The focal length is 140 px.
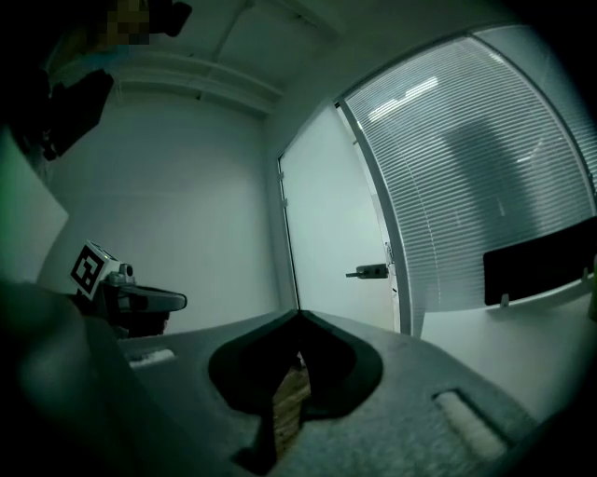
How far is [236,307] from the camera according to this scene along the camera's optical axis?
1.15 m

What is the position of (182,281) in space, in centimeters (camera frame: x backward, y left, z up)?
(-91.5, 95.6, -35.9)

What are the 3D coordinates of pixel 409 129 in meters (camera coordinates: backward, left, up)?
(-0.548, -0.613, 0.614)

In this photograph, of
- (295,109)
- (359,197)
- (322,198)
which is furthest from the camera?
(295,109)

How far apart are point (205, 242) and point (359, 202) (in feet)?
4.17

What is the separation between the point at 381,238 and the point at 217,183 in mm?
1541

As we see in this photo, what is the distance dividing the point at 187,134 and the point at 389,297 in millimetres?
2369

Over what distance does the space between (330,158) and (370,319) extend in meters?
1.15

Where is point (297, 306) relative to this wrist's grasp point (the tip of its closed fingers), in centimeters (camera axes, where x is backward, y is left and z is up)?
(-113.9, 2.1, -59.3)

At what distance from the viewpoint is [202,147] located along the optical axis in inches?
48.26

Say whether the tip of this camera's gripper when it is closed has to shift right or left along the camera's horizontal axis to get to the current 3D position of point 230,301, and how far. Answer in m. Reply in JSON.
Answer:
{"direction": "left", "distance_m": 0.620}

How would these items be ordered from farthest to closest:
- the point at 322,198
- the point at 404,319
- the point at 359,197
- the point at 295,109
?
the point at 295,109 > the point at 322,198 > the point at 359,197 > the point at 404,319

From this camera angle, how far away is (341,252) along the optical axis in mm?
918

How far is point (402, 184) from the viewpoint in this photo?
24.52 inches

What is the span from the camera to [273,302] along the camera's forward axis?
140.9 centimetres

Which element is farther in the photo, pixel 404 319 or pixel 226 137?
pixel 226 137

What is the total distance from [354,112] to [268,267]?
1605mm

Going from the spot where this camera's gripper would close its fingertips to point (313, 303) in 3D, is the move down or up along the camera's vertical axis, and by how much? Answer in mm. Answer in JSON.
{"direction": "down", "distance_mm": 497}

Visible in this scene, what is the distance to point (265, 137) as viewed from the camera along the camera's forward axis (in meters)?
1.80

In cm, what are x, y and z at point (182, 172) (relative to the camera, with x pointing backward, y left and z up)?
(-105.6, 114.7, 63.5)

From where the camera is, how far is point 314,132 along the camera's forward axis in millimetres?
1083

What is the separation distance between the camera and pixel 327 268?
1005 mm

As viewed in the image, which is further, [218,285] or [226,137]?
[226,137]

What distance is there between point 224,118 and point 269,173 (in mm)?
1095

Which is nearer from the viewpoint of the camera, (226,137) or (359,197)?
(359,197)

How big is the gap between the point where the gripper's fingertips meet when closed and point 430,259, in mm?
761

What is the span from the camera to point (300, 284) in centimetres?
123.2
